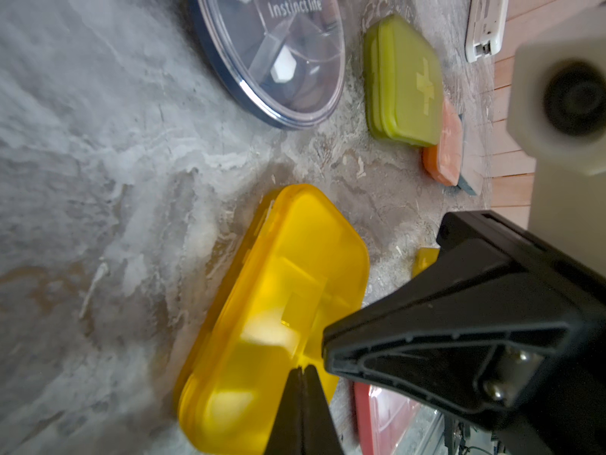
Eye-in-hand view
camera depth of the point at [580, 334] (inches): 3
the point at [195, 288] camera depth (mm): 93
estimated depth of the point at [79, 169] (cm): 7
